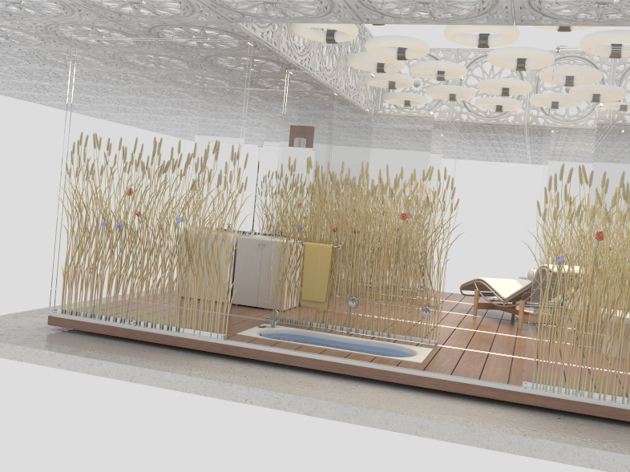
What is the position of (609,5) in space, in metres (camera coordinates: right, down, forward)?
(2.04, -1.60, 4.89)

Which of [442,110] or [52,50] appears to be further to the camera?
[52,50]

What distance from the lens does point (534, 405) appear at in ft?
18.5

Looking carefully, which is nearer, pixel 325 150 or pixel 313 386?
pixel 313 386

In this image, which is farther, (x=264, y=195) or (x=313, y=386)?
(x=264, y=195)

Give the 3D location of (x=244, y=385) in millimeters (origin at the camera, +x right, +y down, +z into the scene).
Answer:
(-537, 1133, 5407)

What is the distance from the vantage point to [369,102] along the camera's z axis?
7042mm

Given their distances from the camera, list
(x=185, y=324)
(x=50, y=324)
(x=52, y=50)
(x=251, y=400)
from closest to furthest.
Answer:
1. (x=251, y=400)
2. (x=185, y=324)
3. (x=50, y=324)
4. (x=52, y=50)

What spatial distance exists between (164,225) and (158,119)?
0.95 meters

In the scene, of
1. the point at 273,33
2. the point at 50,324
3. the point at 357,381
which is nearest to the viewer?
the point at 357,381

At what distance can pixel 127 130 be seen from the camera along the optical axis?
6436 millimetres

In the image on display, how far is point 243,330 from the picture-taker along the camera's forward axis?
674 centimetres

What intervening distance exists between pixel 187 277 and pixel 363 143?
7.23 feet

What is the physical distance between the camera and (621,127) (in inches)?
205

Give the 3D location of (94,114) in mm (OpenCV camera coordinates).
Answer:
(-2039, -1121, 6536)

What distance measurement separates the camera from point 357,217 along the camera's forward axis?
7.10m

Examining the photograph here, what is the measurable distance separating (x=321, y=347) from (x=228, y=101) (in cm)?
230

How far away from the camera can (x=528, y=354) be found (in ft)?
17.8

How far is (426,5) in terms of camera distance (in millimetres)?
5262

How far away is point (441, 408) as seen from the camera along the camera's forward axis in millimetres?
5305

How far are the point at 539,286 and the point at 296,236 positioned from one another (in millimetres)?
2688

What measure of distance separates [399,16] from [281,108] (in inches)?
128

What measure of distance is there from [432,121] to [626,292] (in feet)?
8.23
